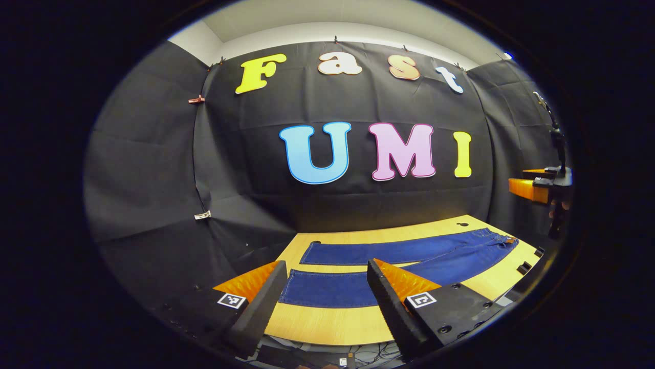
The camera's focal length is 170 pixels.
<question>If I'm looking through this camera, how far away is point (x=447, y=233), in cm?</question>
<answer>It's about 69.7 cm away.</answer>
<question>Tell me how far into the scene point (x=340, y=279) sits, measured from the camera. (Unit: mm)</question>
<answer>Roughly 477 mm.</answer>
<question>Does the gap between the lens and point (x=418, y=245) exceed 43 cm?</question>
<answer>Yep.</answer>
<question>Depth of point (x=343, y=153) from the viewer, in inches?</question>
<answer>Approximately 31.4 in.</answer>
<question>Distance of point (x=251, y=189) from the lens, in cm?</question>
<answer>Looks like 87.6 cm.</answer>
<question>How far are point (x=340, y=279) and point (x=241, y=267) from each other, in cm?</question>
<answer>The distance is about 65.8 cm.</answer>
